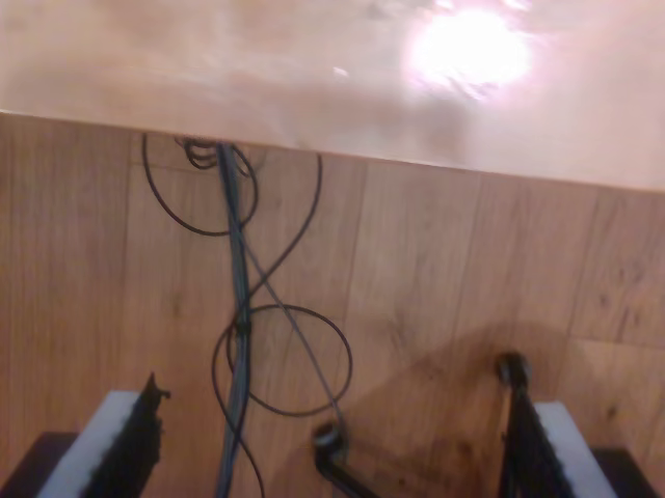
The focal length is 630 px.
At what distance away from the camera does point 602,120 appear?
1.024ft

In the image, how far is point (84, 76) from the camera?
305mm

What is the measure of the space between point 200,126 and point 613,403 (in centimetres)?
115.1

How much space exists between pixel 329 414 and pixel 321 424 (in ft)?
0.091

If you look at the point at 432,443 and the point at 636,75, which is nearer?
the point at 636,75

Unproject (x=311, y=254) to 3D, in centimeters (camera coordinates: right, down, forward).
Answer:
(-5.3, 1.5, 115.0)

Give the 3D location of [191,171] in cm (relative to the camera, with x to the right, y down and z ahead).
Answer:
(-26.1, -13.2, 111.4)

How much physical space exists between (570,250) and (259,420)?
67.3 centimetres

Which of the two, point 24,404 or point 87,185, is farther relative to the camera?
point 24,404

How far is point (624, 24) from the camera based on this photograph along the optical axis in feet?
0.988

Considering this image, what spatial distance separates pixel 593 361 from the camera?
120.4 cm

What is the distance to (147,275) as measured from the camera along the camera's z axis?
1170 millimetres

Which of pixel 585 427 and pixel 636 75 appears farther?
pixel 585 427

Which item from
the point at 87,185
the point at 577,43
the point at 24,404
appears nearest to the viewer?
the point at 577,43

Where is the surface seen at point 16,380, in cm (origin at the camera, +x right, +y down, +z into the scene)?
(-62.9, 26.0, 123.8)

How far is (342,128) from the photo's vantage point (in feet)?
1.021

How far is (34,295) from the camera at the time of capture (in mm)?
1187

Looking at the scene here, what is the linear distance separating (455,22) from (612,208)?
92.4cm

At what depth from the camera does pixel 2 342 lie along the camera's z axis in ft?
3.991

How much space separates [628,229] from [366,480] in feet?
2.288

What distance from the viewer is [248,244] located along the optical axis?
45.18 inches

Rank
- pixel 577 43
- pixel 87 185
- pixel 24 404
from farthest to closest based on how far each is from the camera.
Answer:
pixel 24 404, pixel 87 185, pixel 577 43
